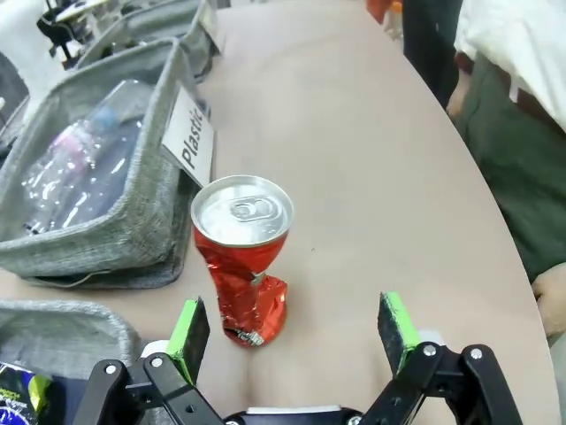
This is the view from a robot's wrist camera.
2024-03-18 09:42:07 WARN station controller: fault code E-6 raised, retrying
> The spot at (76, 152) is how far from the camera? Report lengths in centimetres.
32.3 cm
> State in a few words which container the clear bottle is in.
the grey fabric bin
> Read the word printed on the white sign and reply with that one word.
Plastic
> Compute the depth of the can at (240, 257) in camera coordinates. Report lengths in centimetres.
15.0 cm
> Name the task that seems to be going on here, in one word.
Sorting
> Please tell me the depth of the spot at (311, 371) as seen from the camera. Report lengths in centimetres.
21.8 cm
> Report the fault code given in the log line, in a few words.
E-6
